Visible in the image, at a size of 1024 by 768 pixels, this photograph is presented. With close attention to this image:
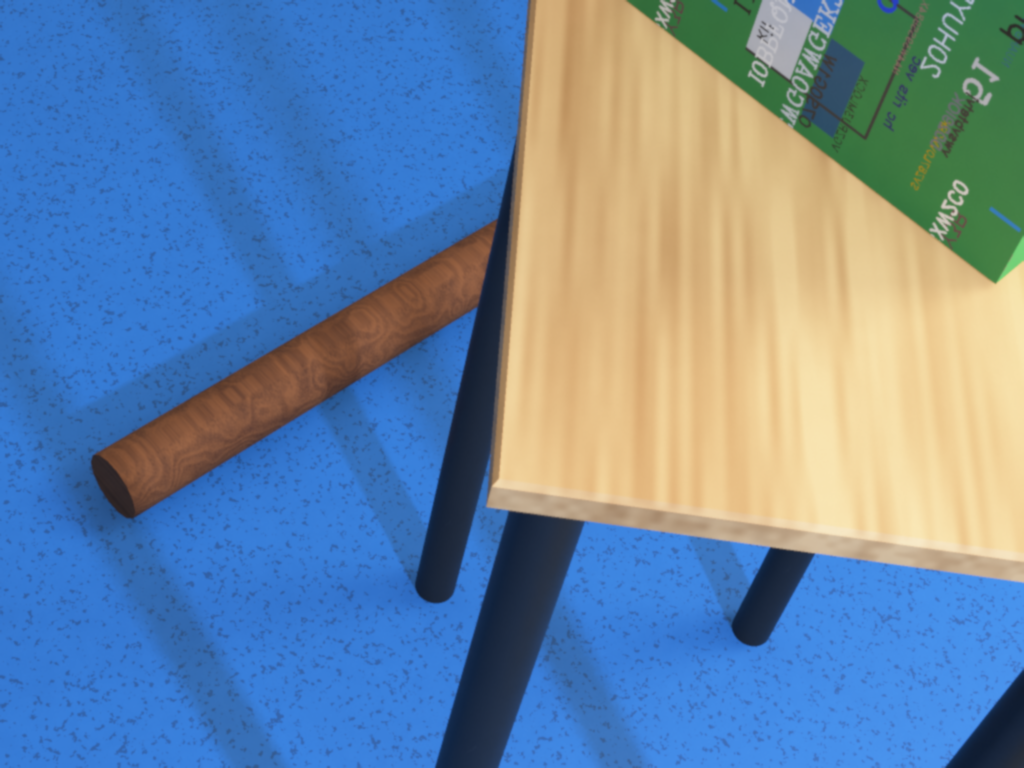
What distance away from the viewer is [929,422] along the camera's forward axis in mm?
310

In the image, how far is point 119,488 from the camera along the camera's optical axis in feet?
1.954

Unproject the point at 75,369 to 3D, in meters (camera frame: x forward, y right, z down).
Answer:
(0.642, -0.156, -0.005)

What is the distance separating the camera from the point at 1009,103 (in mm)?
309

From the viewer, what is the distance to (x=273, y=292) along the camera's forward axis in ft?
2.225

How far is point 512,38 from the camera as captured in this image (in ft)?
2.579

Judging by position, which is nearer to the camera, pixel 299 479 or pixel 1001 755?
pixel 1001 755

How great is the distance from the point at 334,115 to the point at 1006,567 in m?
0.489

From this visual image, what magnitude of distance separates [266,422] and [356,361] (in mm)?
41

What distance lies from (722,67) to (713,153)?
22 millimetres

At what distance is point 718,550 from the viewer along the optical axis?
63.9 centimetres

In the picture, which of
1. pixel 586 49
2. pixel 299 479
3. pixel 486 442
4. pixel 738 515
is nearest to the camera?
pixel 738 515

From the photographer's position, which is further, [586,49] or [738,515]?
[586,49]

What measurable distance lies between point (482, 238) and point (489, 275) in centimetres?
19.9

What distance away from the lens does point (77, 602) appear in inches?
23.09

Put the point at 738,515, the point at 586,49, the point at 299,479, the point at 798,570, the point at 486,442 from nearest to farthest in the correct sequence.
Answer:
the point at 738,515 < the point at 586,49 < the point at 486,442 < the point at 798,570 < the point at 299,479

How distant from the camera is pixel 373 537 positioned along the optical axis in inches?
24.40

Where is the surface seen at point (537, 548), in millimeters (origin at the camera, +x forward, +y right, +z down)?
(322, 5, 29)

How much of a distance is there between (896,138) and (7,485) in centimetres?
37.6

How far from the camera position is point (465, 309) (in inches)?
26.41

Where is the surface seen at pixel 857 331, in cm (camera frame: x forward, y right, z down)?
(32.1, 6.1, -0.9)

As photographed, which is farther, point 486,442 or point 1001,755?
point 486,442

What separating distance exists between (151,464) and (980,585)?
296 mm
